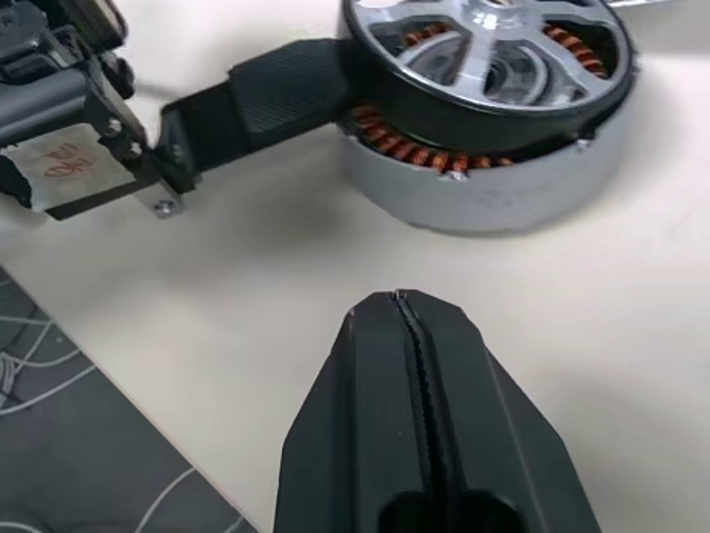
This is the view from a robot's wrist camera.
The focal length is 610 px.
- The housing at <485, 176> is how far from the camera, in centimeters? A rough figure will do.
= 16
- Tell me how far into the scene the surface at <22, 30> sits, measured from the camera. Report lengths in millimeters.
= 112
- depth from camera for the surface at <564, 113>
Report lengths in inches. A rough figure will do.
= 6
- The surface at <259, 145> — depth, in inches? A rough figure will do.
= 7
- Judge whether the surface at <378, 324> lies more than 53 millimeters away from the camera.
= yes
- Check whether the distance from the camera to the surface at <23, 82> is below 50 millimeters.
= no
